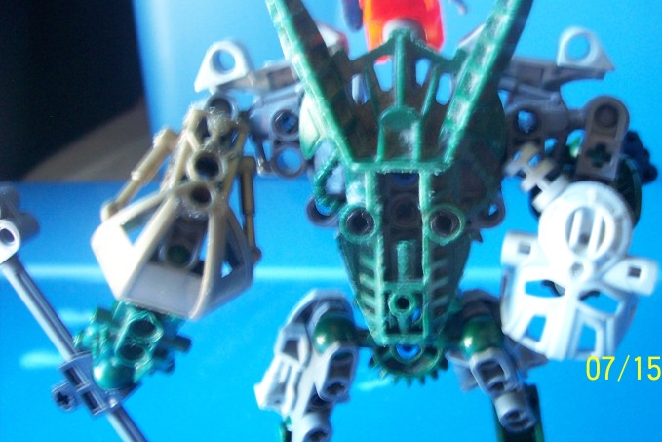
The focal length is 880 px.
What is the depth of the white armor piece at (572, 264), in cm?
17.4
